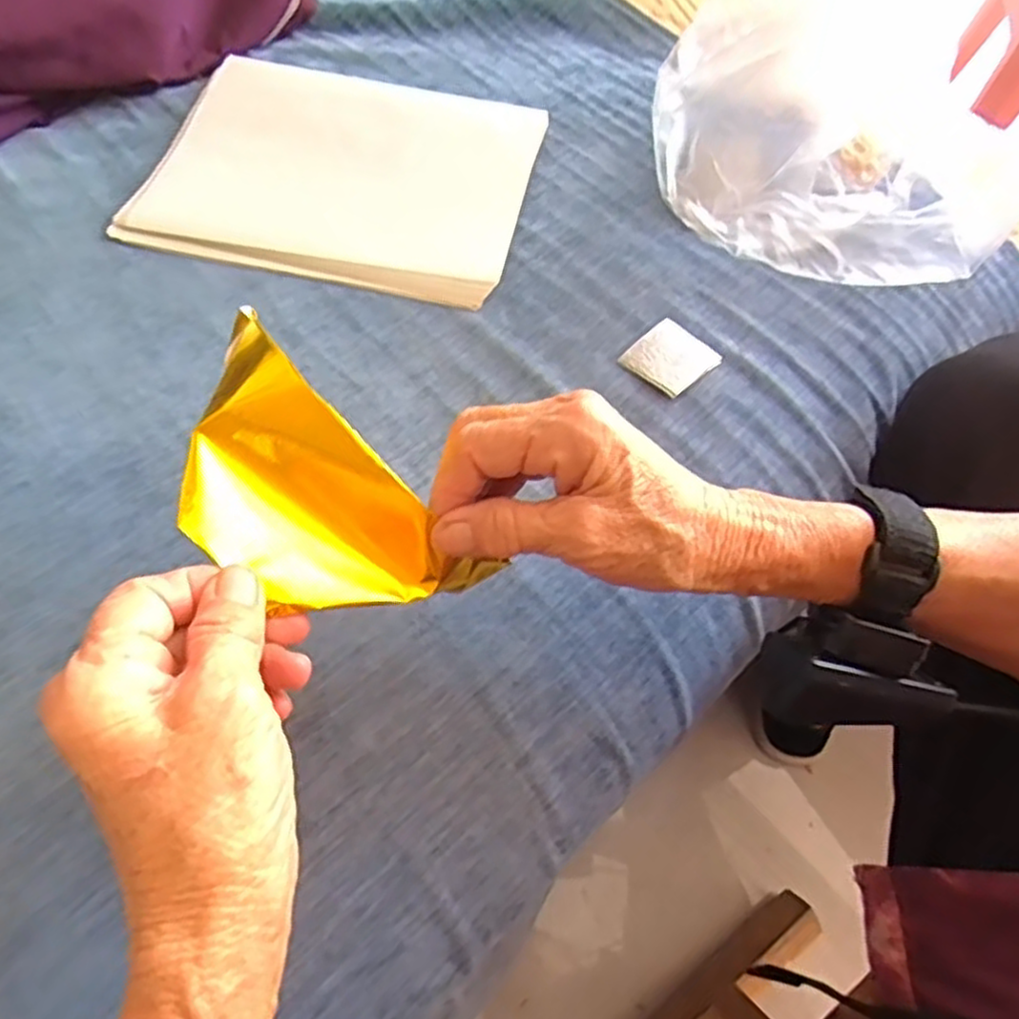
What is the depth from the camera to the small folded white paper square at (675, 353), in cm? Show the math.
Edge pixels: (618, 360), (721, 358)
Actual span across the view ≈ 6.0 cm
Span in the image = √((721 − 618)² + (360 − 358)²) = 103 px
Focal length ≈ 740 px
Distance = focal length × actual span ÷ span in the image = 740 × 6.0 ÷ 103 = 43.1 cm
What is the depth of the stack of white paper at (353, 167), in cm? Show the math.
Edge pixels: (168, 148), (519, 216)
Actual span across the view ≈ 24.7 cm
Span in the image = √((519 − 168)² + (216 − 148)²) = 358 px
Distance = focal length × actual span ÷ span in the image = 740 × 24.7 ÷ 358 = 51.1 cm
